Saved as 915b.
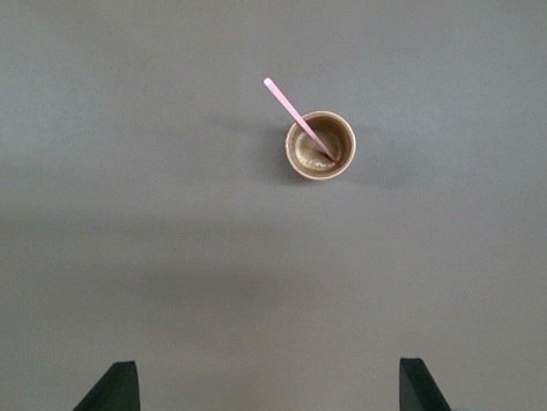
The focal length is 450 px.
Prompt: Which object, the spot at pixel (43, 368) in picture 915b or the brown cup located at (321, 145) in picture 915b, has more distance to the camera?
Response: spot at pixel (43, 368) in picture 915b

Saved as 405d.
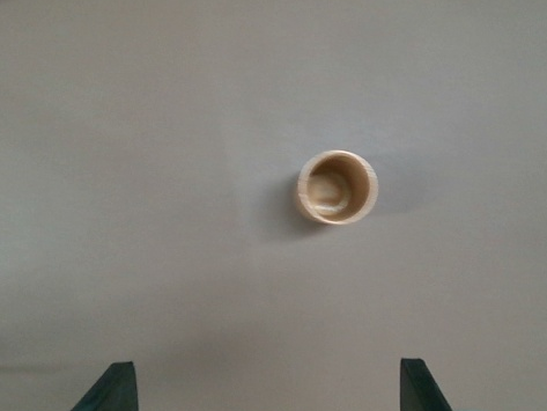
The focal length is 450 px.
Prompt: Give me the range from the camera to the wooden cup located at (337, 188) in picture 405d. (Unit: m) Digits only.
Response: 0.587

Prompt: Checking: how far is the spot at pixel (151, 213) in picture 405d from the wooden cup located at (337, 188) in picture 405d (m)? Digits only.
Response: 0.247

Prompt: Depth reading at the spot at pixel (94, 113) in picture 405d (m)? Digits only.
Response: 0.603

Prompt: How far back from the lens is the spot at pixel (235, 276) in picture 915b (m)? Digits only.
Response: 0.675

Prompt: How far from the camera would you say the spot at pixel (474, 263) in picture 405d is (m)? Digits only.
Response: 0.607

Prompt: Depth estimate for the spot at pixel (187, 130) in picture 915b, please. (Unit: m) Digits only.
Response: 0.658

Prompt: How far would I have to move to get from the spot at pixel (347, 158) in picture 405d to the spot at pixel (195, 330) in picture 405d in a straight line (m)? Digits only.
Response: 0.306

